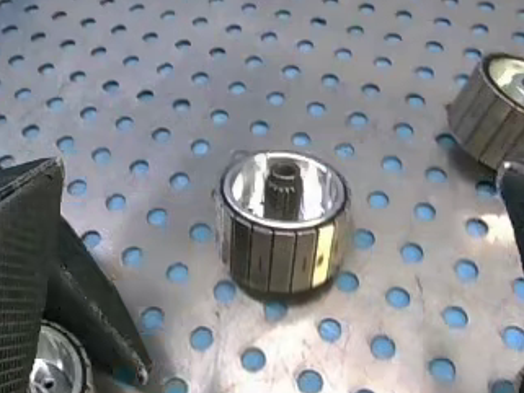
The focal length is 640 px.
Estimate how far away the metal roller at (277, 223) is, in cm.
16.9
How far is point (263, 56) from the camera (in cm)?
25.0
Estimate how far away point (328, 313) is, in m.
0.18
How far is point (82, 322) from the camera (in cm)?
15.7
